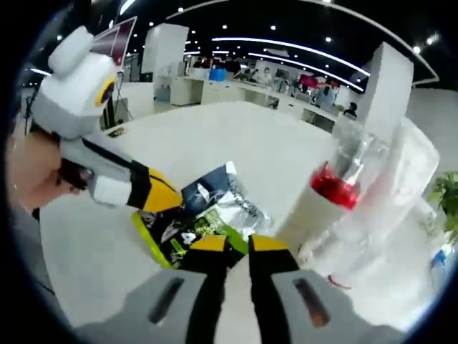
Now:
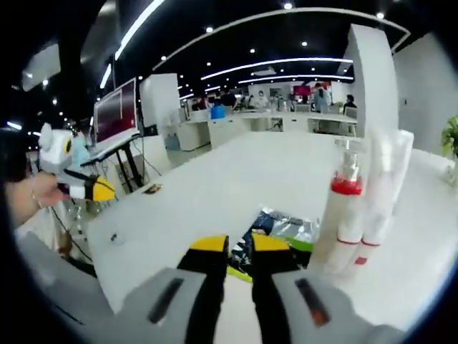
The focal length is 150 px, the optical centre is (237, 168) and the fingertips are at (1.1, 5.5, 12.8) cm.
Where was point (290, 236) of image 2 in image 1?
[237, 227]
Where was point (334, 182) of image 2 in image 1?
[319, 175]
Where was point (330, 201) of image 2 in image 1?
[305, 200]
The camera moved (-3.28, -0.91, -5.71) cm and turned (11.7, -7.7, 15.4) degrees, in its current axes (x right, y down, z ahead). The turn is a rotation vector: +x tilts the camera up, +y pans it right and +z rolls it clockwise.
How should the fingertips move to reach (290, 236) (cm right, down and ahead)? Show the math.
Same point in image 1: (237, 227)
Lens distortion: too large to triangulate
Depth by eye ≈ 22.1 cm
Right of the camera ≈ 8.9 cm
Down from the camera ≈ 11.3 cm
From the fingertips = (right, down, depth) - fingertips = (8.9, 11.3, 22.1) - (1.1, 5.5, 12.8) = (7.8, 5.8, 9.3) cm
Would the fingertips close on that exact spot? no
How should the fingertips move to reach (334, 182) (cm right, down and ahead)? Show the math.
Same point in image 1: (319, 175)
Lens distortion: too large to triangulate
Depth by eye ≈ 13.4 cm
Right of the camera ≈ 10.2 cm
Down from the camera ≈ 1.5 cm
From the fingertips = (right, down, depth) - fingertips = (10.2, 1.5, 13.4) - (1.1, 5.5, 12.8) = (9.1, -4.0, 0.6) cm
Would the fingertips close on that exact spot? no
